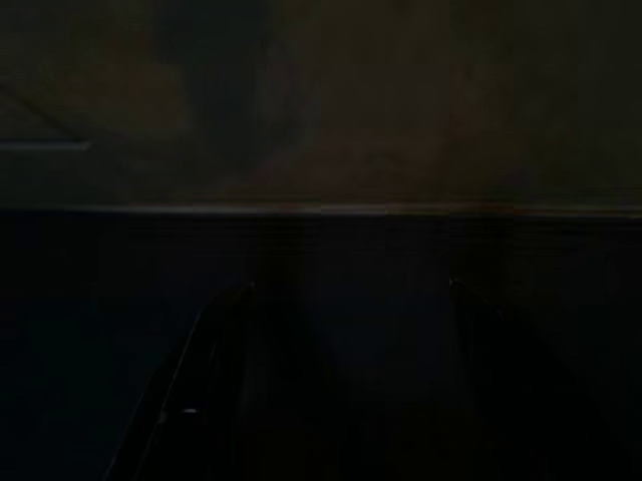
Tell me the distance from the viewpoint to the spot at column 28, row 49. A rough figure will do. It's about 0.29 m away.
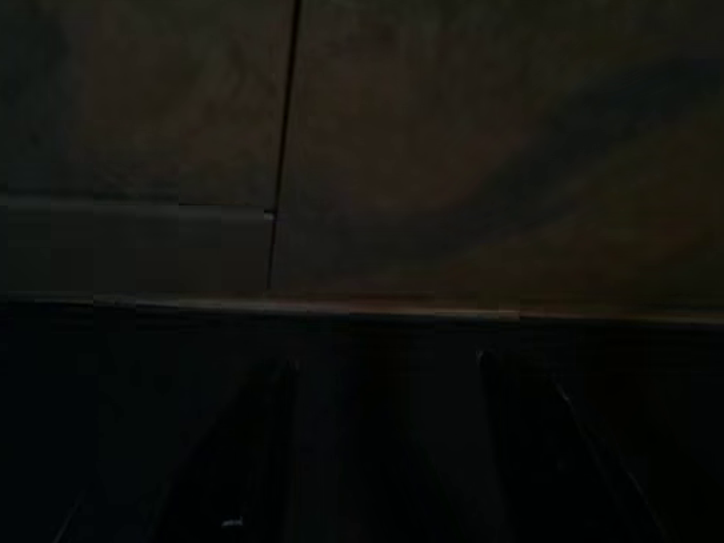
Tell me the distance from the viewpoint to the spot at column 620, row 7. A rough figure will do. It's about 0.24 m away.
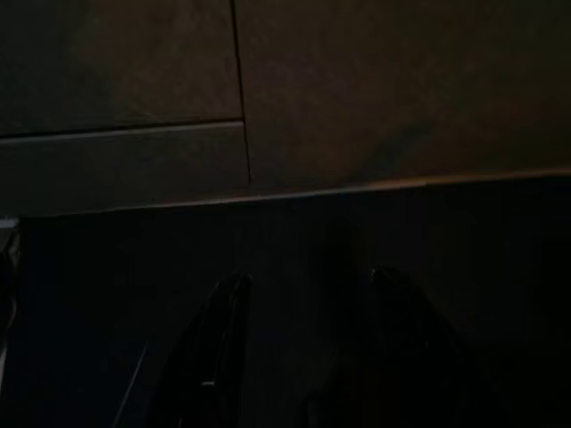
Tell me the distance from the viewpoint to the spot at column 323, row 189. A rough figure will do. It's about 0.72 m away.
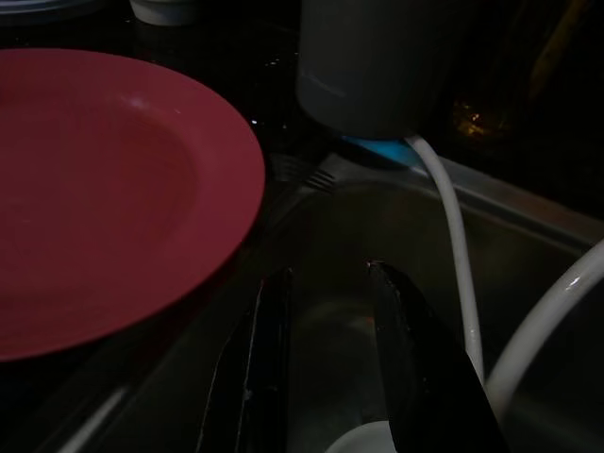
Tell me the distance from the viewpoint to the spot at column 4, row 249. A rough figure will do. It's about 0.18 m away.
